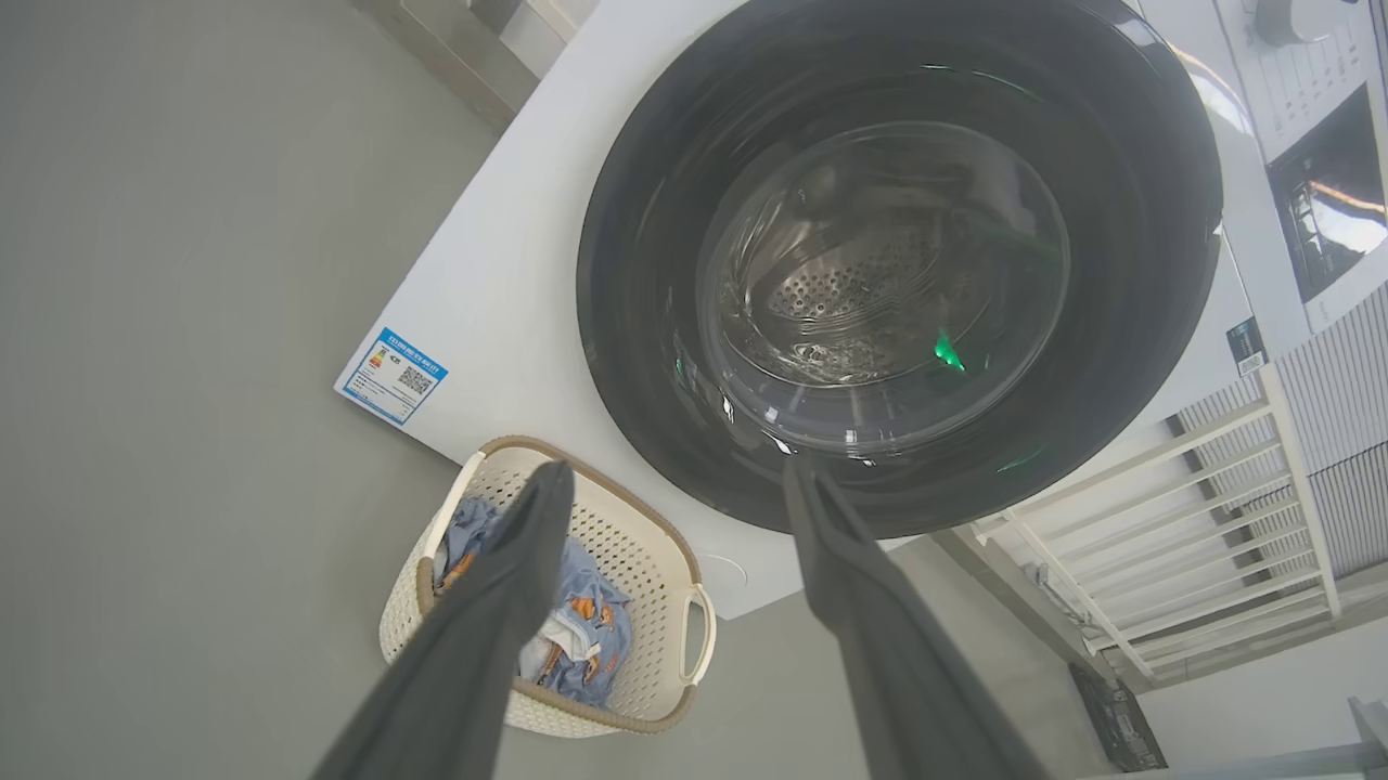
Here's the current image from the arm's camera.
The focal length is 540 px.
Input: Work out whether the white slatted rack at pixel x=1194, y=520 or the blue label at pixel x=392, y=375 is the more distant one. Answer in a sentence.
Output: From the camera's viewpoint, the farther of the white slatted rack at pixel x=1194, y=520 and the blue label at pixel x=392, y=375 is the white slatted rack.
Input: How far should the jaws open to grab the blue label at pixel x=392, y=375? Answer in a sentence.
Output: The blue label at pixel x=392, y=375 measures 6.6 centimeters across.
Input: how far is it the blue label at pixel x=392, y=375 to the white slatted rack at pixel x=1194, y=520
Answer in a sentence.
Output: The Euclidean distance from the blue label at pixel x=392, y=375 to the white slatted rack at pixel x=1194, y=520 measures 209.9 centimeters.
